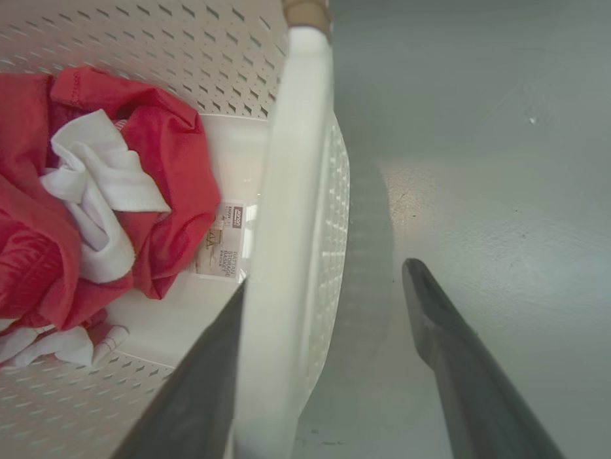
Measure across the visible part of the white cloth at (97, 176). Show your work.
True size ~ 7.9 cm
Edges: (74, 120), (133, 262)
Size in the image = sqrt((133 - 74)**2 + (262 - 120)**2) = 154 px
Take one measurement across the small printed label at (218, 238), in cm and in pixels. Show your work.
True size ~ 5.3 cm
Edges: (213, 278), (223, 202)
Size in the image = sqrt((223 - 213)**2 + (278 - 202)**2) = 77 px
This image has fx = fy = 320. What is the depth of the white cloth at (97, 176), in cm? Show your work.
Distance = focal length * true size / size in the image = 320 * 7.9 / 154 = 16.4 cm
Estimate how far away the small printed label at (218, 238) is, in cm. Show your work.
Distance = focal length * true size / size in the image = 320 * 5.3 / 77 = 22.0 cm
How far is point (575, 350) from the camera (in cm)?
18.9
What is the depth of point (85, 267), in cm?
16.6
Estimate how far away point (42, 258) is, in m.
0.15
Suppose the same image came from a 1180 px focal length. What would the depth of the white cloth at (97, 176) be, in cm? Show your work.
Distance = focal length * true size / size in the image = 1180 * 7.9 / 154 = 60.5 cm
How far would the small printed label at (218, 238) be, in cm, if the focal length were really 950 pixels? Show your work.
Distance = focal length * true size / size in the image = 950 * 5.3 / 77 = 65.4 cm
